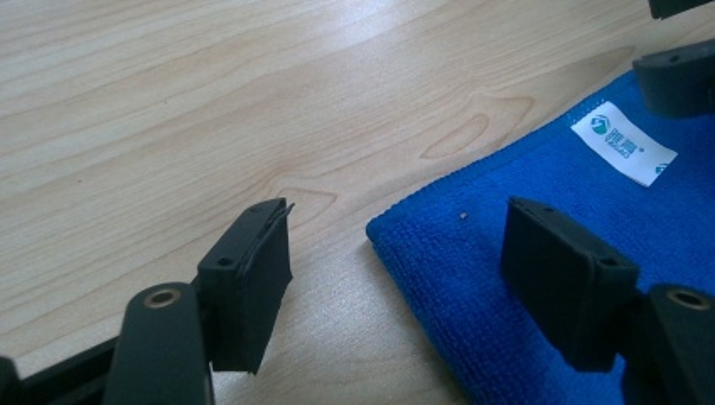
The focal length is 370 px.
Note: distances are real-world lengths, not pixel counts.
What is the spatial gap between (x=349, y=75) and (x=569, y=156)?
9.5 cm

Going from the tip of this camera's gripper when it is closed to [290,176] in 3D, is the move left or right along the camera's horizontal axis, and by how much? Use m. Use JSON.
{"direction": "left", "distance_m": 0.034}

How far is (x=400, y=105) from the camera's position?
0.504ft

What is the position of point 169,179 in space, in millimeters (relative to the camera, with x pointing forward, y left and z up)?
(131, 68, 8)

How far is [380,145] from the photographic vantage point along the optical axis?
14.4cm

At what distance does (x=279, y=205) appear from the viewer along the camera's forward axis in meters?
0.089

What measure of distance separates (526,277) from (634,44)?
0.554 ft

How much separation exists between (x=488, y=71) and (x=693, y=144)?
0.085 meters

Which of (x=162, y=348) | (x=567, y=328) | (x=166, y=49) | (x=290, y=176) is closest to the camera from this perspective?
(x=162, y=348)

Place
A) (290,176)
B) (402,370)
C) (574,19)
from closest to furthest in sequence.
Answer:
(402,370)
(290,176)
(574,19)

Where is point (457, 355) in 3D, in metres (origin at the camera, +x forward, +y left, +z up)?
(0.090, -0.024, -0.038)

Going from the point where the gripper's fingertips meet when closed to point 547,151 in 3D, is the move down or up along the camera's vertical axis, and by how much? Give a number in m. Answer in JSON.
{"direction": "up", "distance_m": 0.027}

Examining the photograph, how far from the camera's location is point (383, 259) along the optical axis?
0.101m

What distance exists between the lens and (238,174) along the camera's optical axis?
0.439 feet

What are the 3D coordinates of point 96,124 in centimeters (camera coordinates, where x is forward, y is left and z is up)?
(13.8, 10.0, 3.0)

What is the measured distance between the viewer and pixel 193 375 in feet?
0.155

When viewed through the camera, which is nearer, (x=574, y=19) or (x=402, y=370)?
(x=402, y=370)

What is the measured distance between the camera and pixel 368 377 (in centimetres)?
10.8

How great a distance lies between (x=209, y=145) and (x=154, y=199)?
28 millimetres

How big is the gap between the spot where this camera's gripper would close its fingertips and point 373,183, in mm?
28

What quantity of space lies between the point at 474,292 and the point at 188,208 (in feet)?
0.319

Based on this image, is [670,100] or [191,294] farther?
[670,100]

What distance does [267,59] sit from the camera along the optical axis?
0.521 ft

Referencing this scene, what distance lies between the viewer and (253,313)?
0.231 feet

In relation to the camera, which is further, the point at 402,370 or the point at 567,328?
the point at 402,370

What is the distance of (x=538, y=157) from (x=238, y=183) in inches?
4.29

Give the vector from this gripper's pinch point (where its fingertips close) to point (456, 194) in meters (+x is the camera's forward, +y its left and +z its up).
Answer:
(-0.002, -0.020, 0.010)
